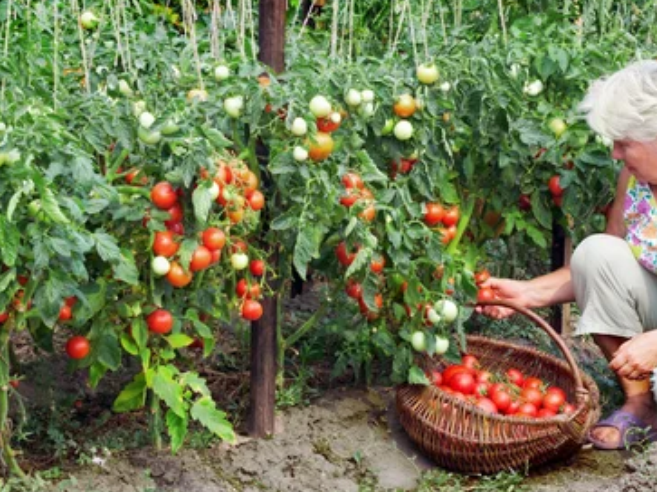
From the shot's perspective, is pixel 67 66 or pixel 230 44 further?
pixel 230 44

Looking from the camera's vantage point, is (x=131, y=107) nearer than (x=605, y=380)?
Yes

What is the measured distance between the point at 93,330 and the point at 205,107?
1.87 feet

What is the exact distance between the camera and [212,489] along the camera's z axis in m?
3.38

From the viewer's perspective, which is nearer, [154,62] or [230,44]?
[154,62]

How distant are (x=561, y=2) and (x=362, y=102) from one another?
143 cm

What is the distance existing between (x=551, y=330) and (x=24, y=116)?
5.14 feet

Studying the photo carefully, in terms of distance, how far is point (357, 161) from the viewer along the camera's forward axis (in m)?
3.42

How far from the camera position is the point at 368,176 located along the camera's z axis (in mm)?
3366

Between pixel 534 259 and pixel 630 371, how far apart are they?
140 cm

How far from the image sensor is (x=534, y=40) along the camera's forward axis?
12.9ft

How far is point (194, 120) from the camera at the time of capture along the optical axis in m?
3.06

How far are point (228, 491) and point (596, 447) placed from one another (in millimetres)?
1058

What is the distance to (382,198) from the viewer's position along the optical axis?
3.43 m

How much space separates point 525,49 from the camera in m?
3.87

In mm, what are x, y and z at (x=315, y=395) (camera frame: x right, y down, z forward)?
(-36, 430, 3982)

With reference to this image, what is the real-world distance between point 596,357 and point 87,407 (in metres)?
1.68

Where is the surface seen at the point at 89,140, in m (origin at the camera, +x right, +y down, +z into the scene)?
(-0.51, -0.23, 2.94)

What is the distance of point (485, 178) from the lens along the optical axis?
396 cm

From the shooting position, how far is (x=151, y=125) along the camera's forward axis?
2.98 metres

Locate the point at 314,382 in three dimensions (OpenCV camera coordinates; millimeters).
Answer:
(-43, 405, 4091)
